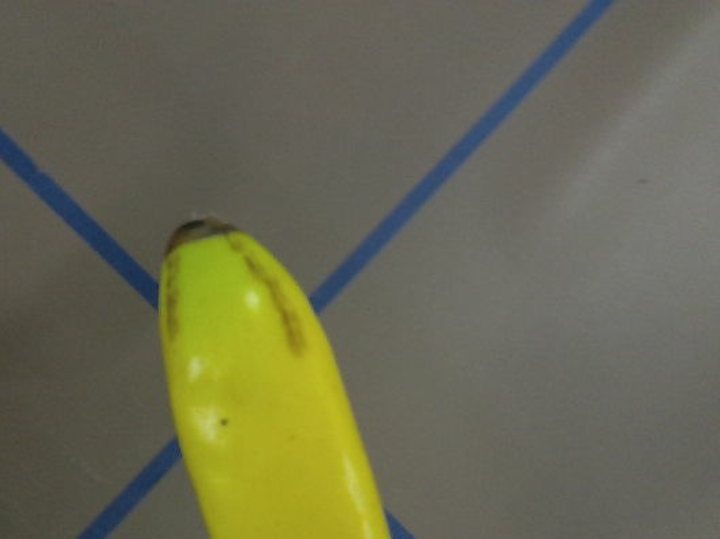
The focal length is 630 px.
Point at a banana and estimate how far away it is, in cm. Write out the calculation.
Position in the image: (275, 456)
Edges: (187, 470), (354, 422)
Size in pixels = sqrt((354 - 187)**2 + (470 - 422)**2) = 174 px
Physical size ~ 4.0 cm
Depth = focal length * physical size / size in pixels = 630 * 4.0 / 174 = 14.5 cm
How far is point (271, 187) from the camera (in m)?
0.316
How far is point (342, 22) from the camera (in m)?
0.320
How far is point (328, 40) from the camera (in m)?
0.319
